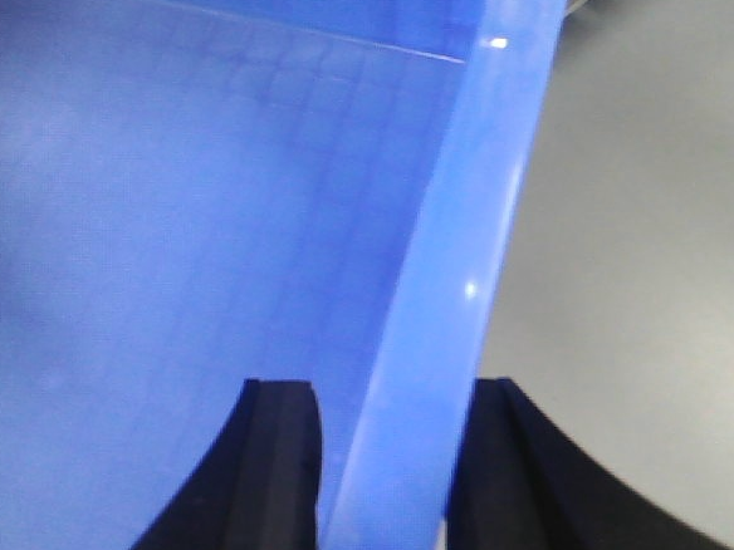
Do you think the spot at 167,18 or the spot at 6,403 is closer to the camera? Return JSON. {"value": "spot at 6,403"}
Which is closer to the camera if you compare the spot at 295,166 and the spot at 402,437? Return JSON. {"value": "spot at 402,437"}
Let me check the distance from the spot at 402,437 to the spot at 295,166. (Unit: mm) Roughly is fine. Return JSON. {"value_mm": 194}
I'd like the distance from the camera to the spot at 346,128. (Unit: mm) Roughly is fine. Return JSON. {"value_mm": 291}
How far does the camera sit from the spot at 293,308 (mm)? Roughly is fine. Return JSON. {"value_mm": 277}
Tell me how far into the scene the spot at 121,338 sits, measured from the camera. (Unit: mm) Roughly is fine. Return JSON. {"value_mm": 262}
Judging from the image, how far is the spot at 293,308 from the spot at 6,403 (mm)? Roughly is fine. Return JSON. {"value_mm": 122}
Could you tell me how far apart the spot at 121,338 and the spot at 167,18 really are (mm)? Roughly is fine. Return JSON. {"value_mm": 171}
